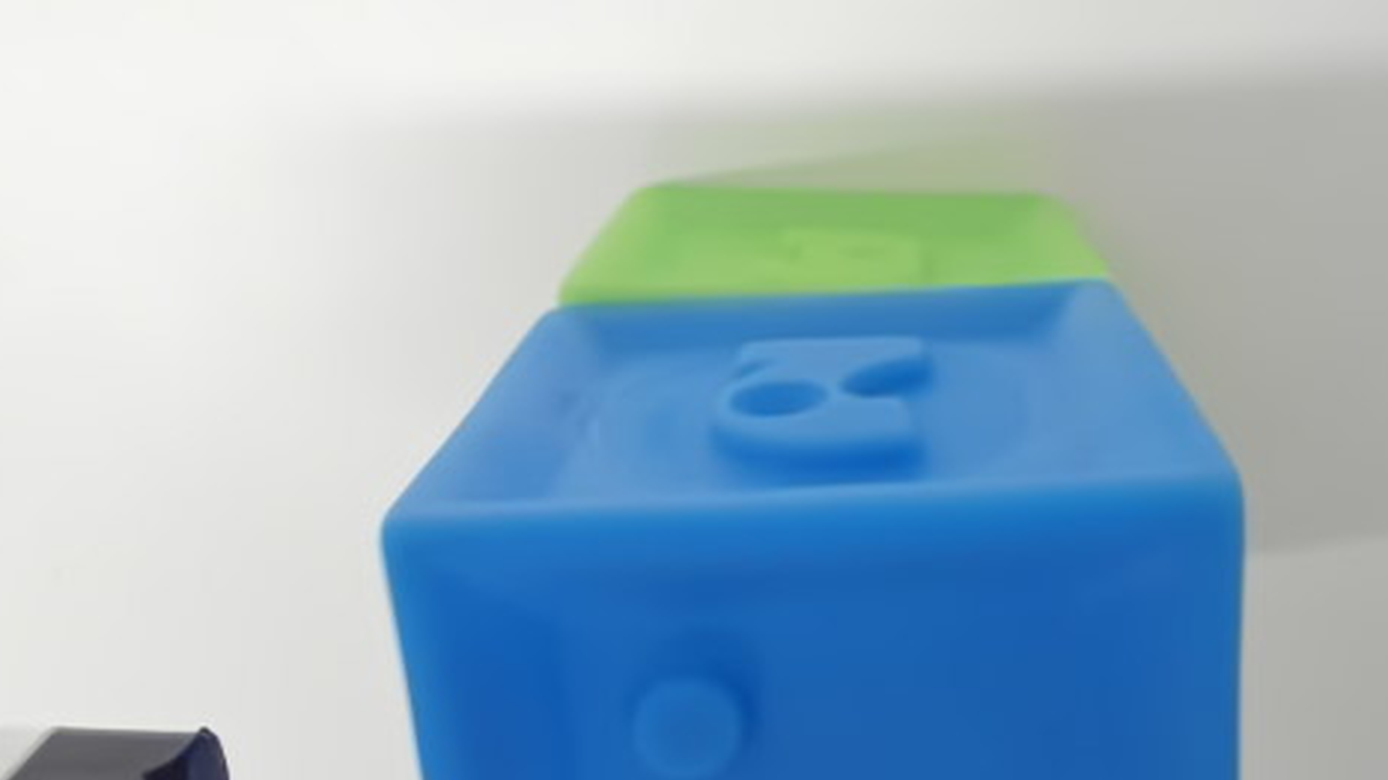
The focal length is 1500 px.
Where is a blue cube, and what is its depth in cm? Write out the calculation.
Location: (820, 614)
Opposite edges: (412, 687), (1237, 687)
Size in the image = 1237 - 412 = 825 px
True size ≈ 5.2 cm
Distance = focal length · true size / size in the image = 1500 · 5.2 / 825 = 9.5 cm
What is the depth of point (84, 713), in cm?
21.0
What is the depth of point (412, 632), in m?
0.093
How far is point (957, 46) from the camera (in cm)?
18.3
